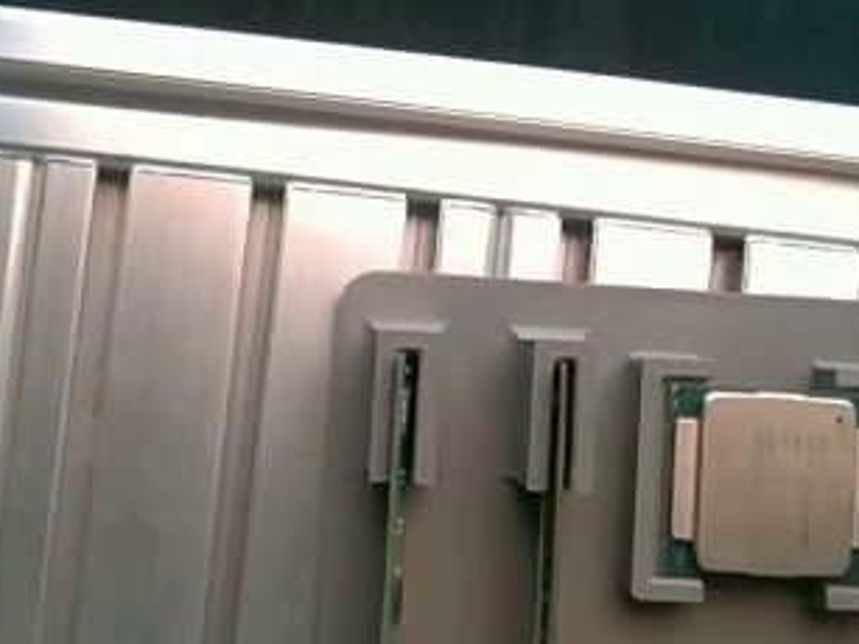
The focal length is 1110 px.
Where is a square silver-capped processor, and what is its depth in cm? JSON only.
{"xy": [779, 455], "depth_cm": 26.2}
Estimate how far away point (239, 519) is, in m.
0.279
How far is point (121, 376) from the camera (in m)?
0.280
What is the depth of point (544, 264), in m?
0.284
